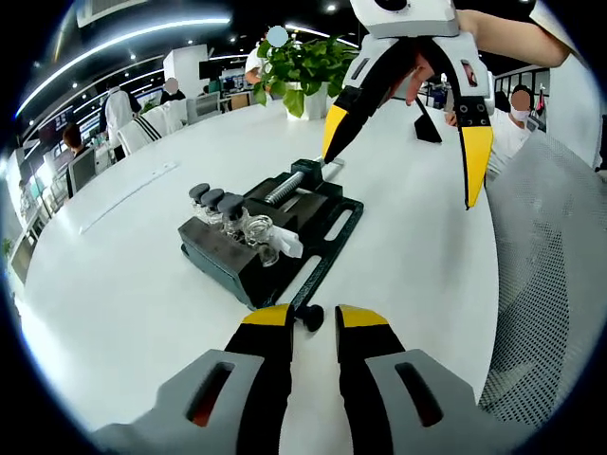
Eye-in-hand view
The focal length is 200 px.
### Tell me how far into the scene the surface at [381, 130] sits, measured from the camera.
0.490 metres

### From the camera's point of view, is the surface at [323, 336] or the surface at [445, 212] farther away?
The surface at [445, 212]

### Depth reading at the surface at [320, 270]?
0.152 metres

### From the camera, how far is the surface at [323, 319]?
0.123 metres

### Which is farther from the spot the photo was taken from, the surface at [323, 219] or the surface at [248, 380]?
The surface at [323, 219]

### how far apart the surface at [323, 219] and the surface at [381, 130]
0.432 metres

